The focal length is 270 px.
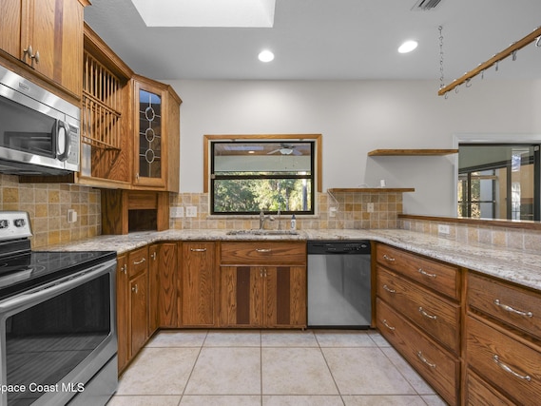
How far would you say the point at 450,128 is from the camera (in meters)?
3.15

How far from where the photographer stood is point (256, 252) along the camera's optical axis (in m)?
2.40

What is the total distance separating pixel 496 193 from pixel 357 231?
1.94 meters

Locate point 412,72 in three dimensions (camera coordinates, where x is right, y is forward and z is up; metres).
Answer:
(1.48, 2.93, 1.37)

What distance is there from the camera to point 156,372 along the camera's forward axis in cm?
184

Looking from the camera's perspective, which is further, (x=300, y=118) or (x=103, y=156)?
(x=300, y=118)

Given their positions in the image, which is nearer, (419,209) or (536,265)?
(536,265)

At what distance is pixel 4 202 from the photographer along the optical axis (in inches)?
60.3

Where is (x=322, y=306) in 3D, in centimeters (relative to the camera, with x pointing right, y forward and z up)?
(46, 242, -91)

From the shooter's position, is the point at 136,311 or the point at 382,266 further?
the point at 382,266

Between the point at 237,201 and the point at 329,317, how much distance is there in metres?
1.52

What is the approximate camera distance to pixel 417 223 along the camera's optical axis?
2.78 m

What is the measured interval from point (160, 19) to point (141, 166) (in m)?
1.19

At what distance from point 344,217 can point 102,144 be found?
2.43 meters

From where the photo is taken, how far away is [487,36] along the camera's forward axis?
7.61ft

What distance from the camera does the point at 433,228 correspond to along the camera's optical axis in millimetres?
2539

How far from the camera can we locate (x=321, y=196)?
10.1ft

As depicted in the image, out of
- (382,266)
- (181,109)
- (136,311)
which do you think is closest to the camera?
(136,311)

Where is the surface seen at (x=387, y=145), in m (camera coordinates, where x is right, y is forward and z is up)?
(1.31, 3.12, 0.65)

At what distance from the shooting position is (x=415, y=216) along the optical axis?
2851 mm

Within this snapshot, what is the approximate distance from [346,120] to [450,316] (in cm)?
221

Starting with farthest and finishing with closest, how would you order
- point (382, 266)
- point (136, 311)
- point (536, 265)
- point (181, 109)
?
point (181, 109) > point (382, 266) > point (136, 311) > point (536, 265)

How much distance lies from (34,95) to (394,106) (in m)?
3.18
